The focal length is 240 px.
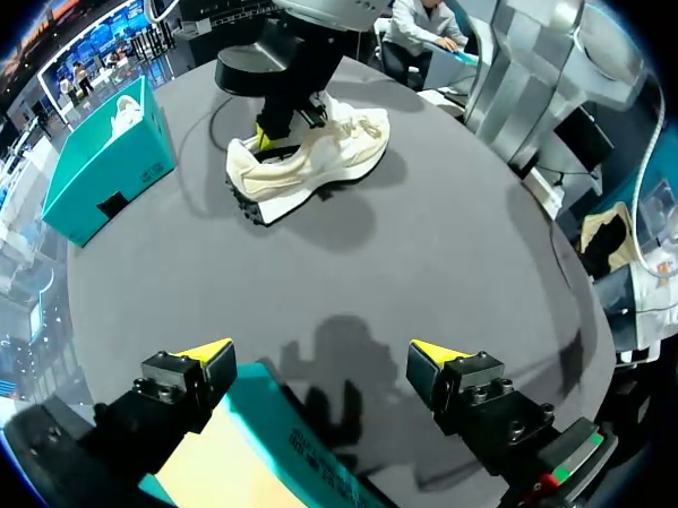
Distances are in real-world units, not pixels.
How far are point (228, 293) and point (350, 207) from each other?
0.212 m

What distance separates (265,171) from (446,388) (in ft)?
0.891

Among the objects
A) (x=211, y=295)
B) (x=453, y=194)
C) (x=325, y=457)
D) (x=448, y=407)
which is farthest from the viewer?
(x=453, y=194)

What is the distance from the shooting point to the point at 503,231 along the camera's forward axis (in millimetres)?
353

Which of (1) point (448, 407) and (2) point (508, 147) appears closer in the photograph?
(1) point (448, 407)

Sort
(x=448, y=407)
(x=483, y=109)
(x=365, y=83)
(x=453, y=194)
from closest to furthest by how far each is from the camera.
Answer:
(x=448, y=407) < (x=453, y=194) < (x=365, y=83) < (x=483, y=109)

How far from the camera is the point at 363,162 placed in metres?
0.352

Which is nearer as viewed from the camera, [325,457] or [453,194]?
[325,457]

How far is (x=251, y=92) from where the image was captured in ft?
0.540

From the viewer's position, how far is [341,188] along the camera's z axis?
364 millimetres

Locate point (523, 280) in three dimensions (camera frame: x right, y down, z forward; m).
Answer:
(0.316, 0.043, 0.319)

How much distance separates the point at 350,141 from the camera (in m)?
0.320

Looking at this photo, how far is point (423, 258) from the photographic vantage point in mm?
324

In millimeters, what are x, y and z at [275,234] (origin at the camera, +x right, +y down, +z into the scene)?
(-89, -27, 327)

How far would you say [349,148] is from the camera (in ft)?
1.048

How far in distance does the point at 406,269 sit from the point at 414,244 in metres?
0.041

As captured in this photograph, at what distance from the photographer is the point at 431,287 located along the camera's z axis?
0.308 m

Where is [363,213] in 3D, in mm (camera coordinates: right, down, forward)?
(37, -60, 348)

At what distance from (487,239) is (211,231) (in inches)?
17.32

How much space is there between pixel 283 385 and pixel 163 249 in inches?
10.85

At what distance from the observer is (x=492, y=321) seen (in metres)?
0.291

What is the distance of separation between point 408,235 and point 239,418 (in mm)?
303
